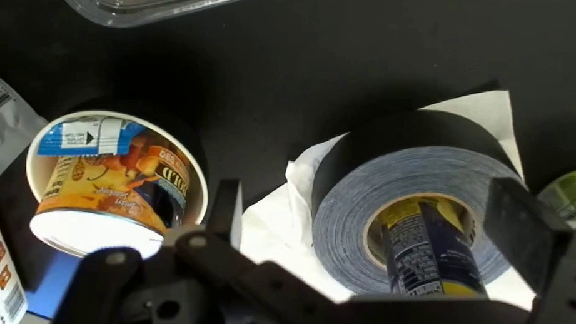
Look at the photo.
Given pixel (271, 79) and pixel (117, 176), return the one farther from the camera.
pixel (271, 79)
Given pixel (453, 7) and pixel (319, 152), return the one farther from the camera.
pixel (319, 152)
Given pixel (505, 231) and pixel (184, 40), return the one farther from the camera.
pixel (184, 40)
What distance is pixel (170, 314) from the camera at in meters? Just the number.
0.116
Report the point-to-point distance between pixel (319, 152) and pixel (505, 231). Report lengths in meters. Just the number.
0.204
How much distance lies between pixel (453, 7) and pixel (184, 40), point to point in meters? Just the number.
0.173
